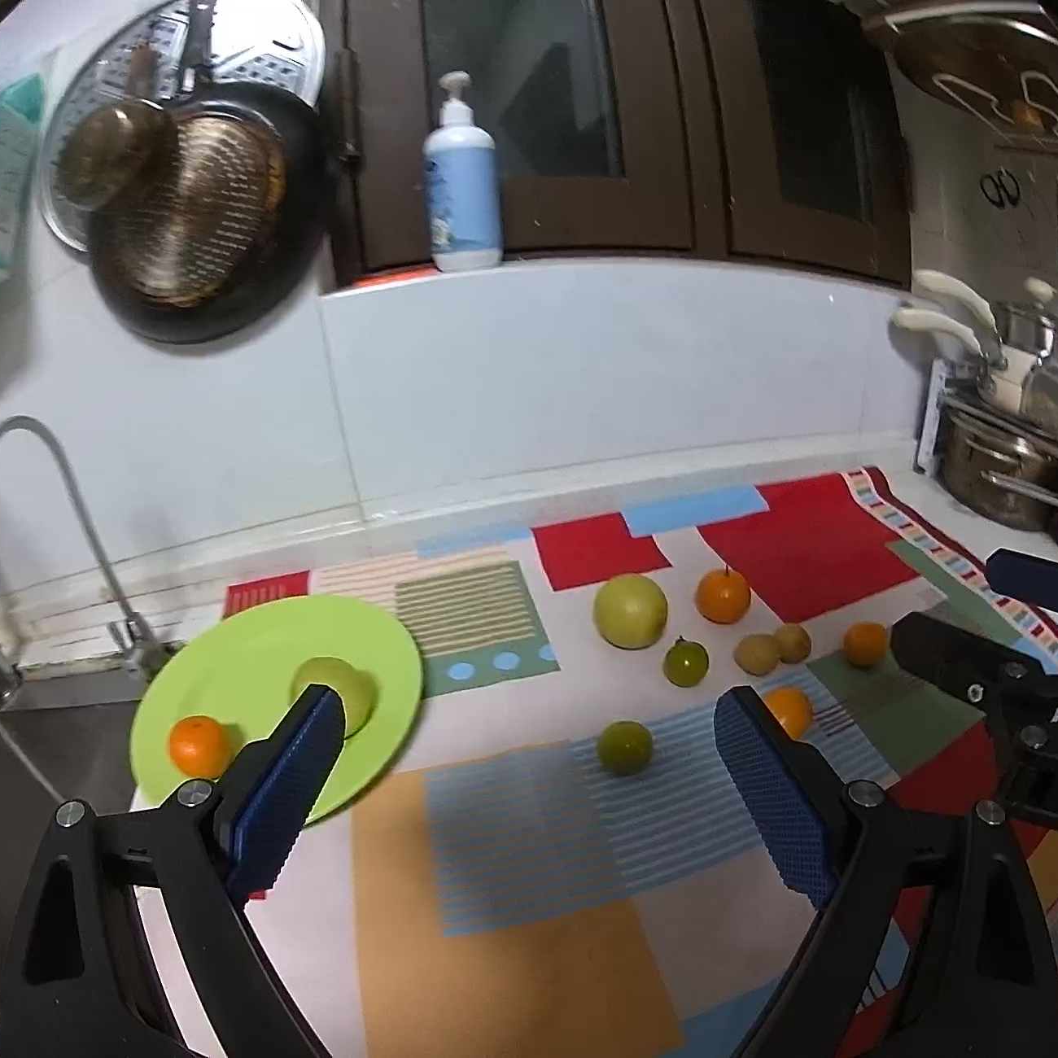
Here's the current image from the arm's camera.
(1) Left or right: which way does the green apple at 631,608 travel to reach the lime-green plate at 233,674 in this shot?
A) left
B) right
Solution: A
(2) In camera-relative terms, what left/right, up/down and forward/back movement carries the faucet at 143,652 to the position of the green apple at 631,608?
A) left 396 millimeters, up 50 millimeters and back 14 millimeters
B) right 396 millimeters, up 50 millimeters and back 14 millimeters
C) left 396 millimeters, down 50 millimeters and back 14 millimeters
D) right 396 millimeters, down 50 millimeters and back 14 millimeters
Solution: B
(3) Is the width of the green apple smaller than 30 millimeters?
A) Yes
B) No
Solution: B
